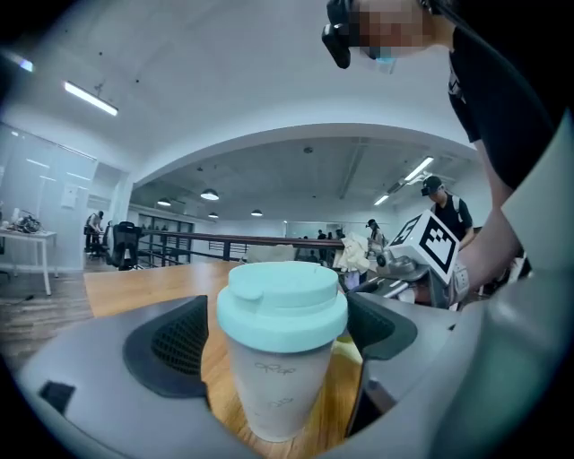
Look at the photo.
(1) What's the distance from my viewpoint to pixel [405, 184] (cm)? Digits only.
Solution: 293
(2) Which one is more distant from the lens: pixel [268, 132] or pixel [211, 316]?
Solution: pixel [268, 132]
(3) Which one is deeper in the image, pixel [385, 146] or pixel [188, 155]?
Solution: pixel [385, 146]
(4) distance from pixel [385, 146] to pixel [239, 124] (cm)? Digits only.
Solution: 325
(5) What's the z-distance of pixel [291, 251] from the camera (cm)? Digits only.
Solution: 90
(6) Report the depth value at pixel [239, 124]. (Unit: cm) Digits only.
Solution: 141
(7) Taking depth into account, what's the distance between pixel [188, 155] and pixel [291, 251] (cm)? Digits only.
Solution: 207
